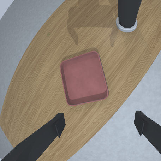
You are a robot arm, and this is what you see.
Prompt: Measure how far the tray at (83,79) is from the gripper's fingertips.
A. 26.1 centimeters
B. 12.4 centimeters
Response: A.

